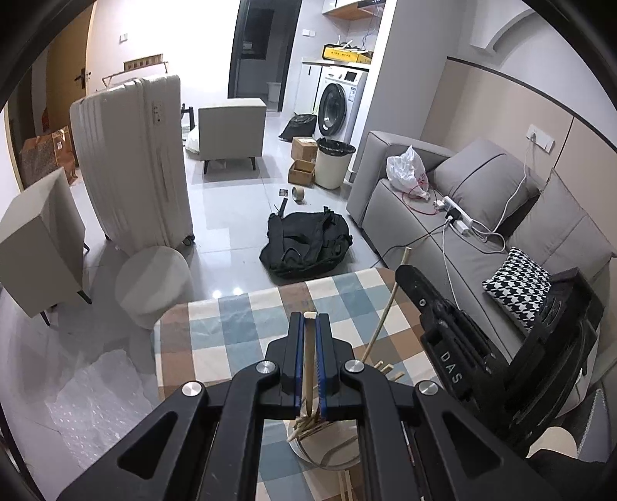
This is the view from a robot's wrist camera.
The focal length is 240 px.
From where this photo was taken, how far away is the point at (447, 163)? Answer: Depth: 37.7 inches.
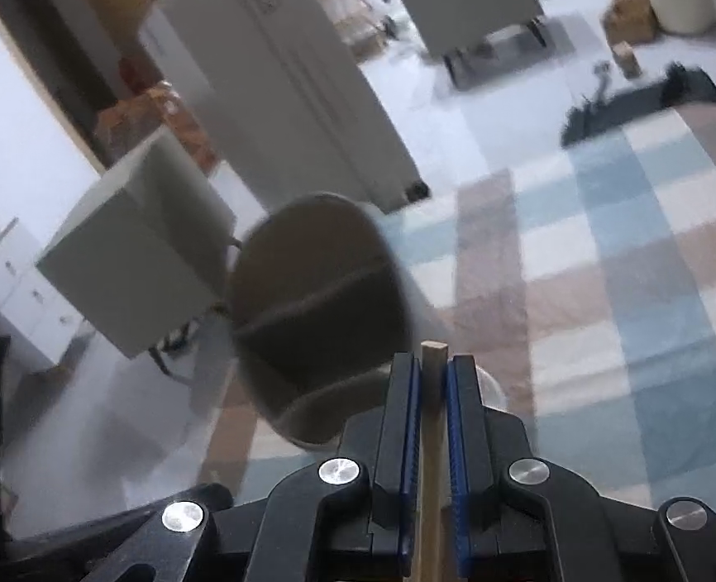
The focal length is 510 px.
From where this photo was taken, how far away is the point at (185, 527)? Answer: Depth: 2.8 inches.
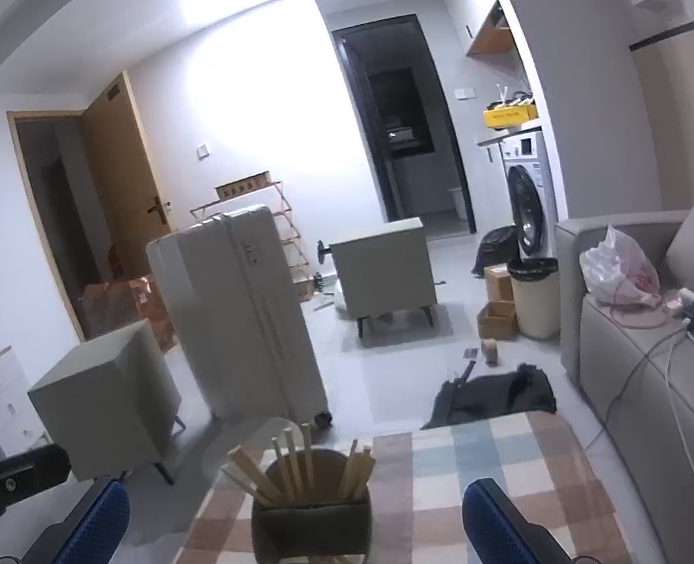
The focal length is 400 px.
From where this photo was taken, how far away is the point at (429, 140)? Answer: Depth: 184.4 inches.
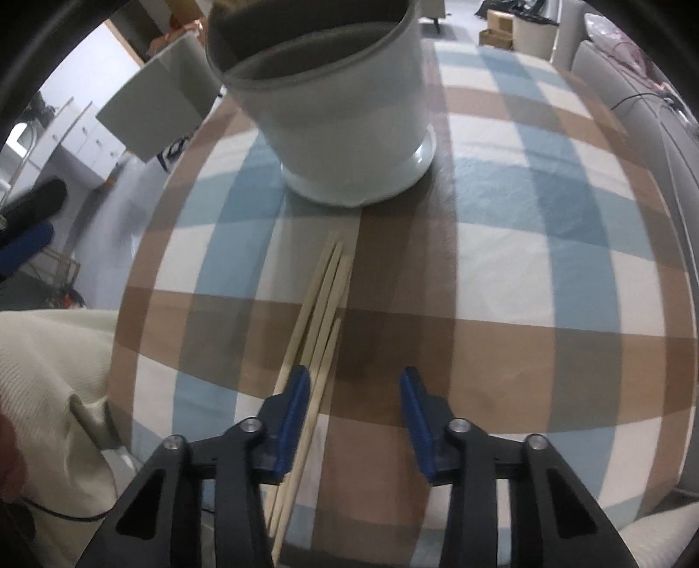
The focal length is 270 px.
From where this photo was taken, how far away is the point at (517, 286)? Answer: Depth: 5.5 inches.
